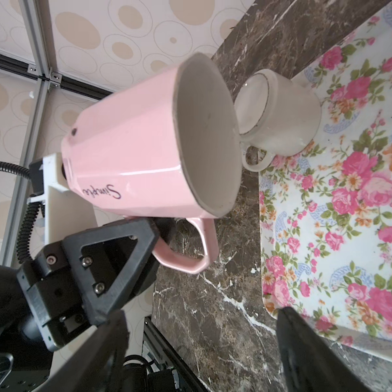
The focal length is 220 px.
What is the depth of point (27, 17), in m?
0.525
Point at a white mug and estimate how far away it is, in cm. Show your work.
Location: (281, 112)
Endpoints: (272, 70), (285, 156)
Size in pixels = sqrt((285 - 272)^2 + (156 - 70)^2) = 87 px
Real size ≈ 10.2 cm
Depth = focal length * real size / size in pixels = 220 * 10.2 / 87 = 25.8 cm
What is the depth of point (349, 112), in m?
0.242
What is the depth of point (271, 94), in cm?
23.9
